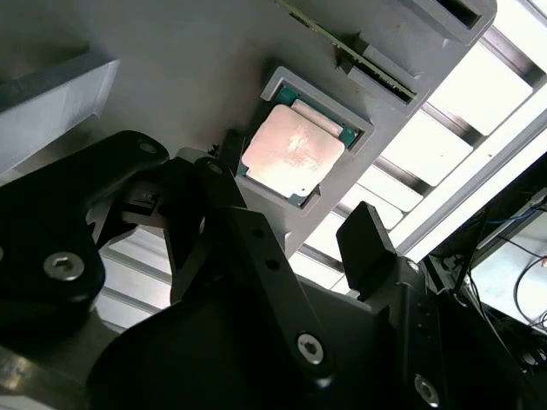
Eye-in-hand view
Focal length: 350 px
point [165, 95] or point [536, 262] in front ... Point [165, 95].
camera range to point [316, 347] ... 6.5 cm.
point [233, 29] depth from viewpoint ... 15.9 cm.
